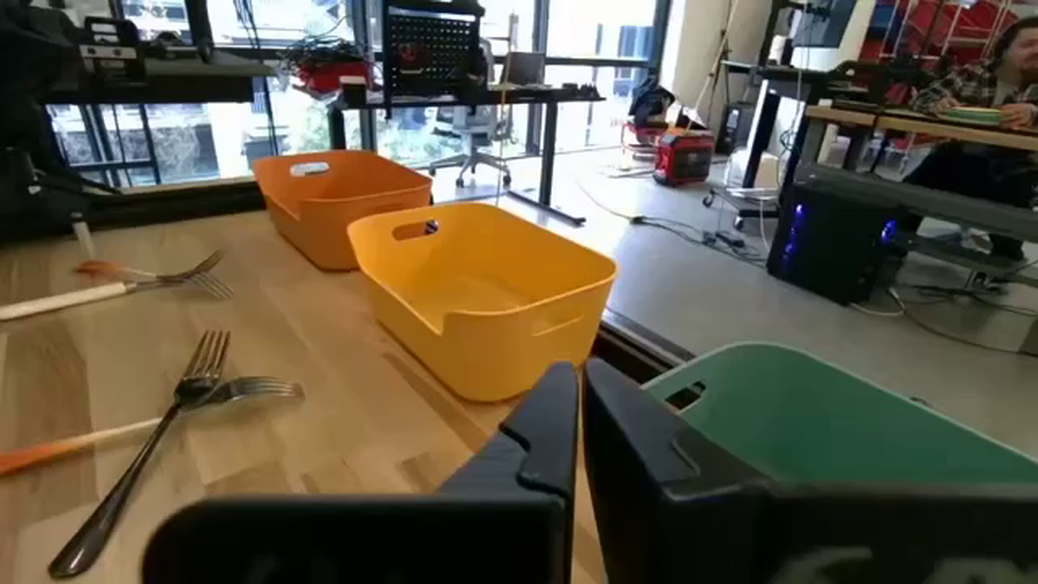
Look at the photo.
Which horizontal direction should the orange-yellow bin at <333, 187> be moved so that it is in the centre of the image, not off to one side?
Right.

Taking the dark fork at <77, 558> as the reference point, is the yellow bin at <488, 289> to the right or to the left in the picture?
Right.

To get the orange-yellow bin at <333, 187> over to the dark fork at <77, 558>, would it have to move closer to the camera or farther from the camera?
Closer.

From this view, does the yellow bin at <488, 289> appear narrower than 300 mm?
Yes.

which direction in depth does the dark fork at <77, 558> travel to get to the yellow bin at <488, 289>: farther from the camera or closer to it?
Farther.

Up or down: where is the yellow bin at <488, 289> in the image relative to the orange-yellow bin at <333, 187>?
Down.

